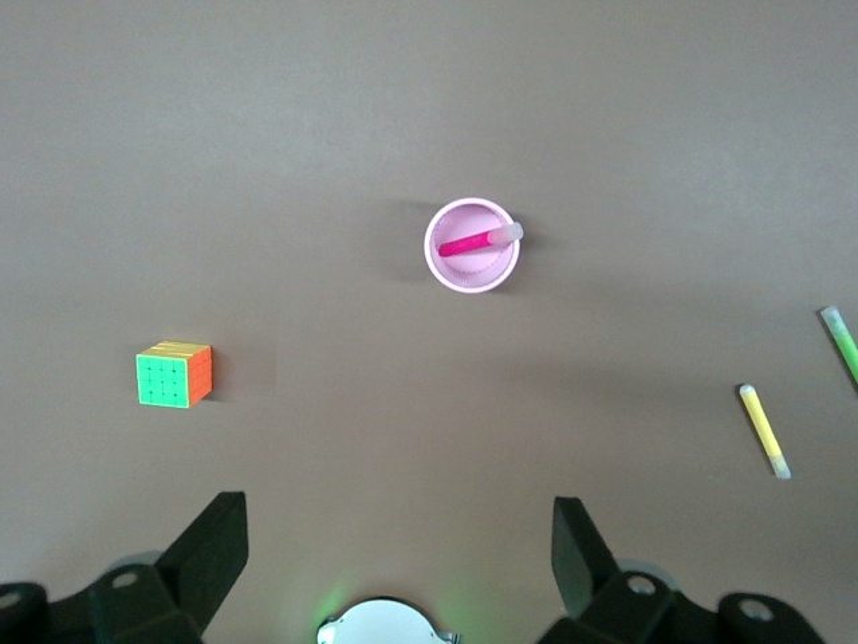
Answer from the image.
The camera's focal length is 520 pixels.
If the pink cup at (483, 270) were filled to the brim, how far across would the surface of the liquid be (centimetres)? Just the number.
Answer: 8.2
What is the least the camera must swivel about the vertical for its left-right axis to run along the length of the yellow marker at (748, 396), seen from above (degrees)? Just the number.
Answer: 61
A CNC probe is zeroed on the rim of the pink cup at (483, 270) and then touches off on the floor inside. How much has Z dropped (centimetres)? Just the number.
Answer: 9.3
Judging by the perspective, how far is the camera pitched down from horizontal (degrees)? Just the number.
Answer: 76
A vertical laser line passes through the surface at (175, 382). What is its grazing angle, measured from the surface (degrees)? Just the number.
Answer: 88
